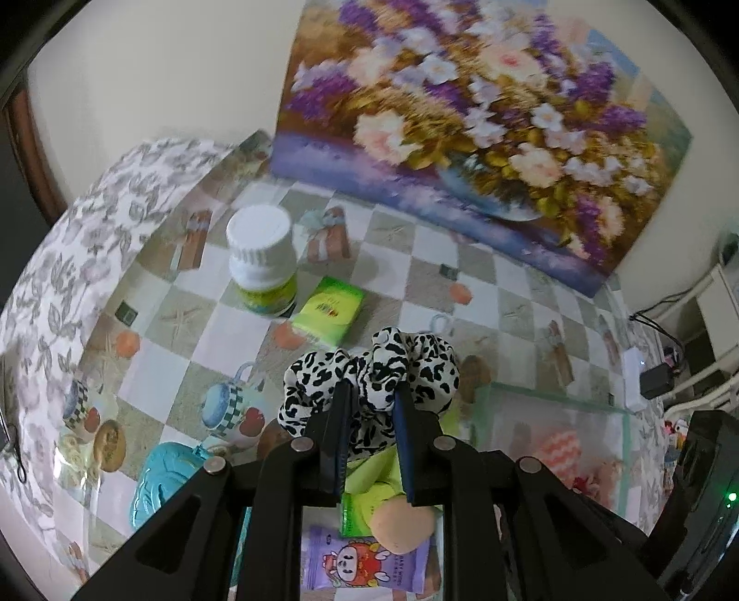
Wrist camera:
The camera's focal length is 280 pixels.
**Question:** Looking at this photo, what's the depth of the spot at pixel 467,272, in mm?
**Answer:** 351 millimeters.

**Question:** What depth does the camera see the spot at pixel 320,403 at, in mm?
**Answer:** 123 millimeters.

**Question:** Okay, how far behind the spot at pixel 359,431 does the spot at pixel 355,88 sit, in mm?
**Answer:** 145 millimeters.

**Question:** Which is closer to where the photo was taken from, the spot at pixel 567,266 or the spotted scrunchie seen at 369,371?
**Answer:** The spotted scrunchie seen at 369,371.

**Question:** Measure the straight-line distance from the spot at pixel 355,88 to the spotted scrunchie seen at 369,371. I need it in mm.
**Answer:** 340 millimeters.

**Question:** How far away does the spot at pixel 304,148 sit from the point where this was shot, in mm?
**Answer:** 334 millimeters.

